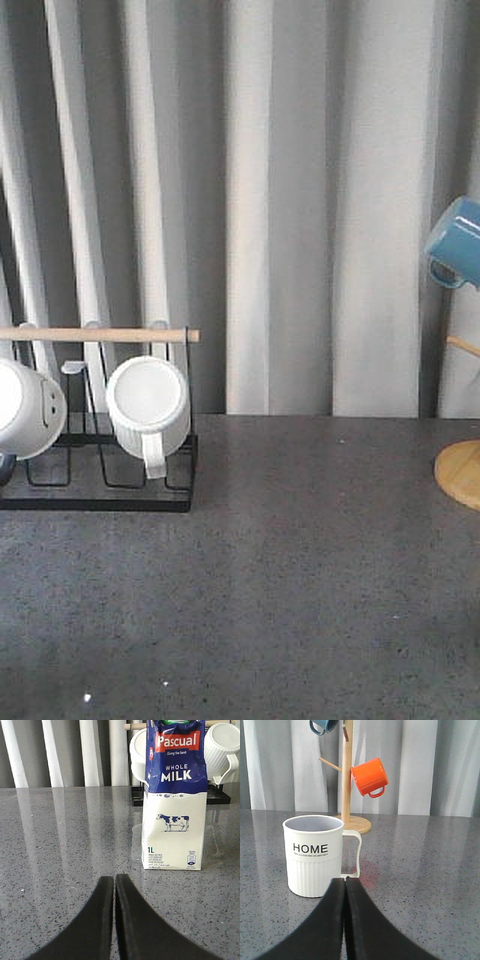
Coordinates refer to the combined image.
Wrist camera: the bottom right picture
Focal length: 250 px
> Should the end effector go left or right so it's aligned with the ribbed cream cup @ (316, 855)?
I'm going with left.
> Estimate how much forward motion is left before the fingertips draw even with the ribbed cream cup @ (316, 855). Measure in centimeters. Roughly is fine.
The ribbed cream cup @ (316, 855) is 18 centimeters ahead.
